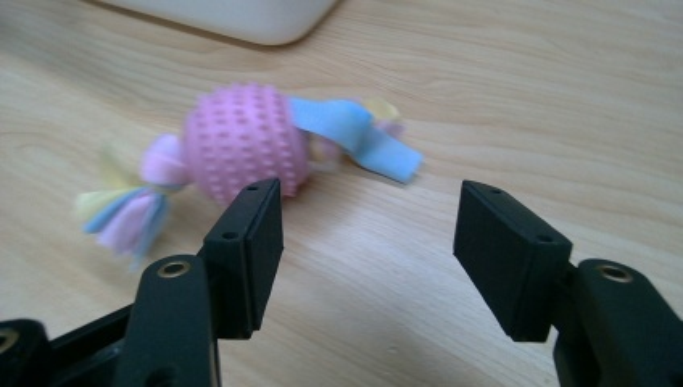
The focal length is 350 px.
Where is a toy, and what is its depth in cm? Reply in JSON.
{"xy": [261, 134], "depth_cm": 13.7}
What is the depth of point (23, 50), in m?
0.259
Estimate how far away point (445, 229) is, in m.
0.164
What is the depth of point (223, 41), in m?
0.254
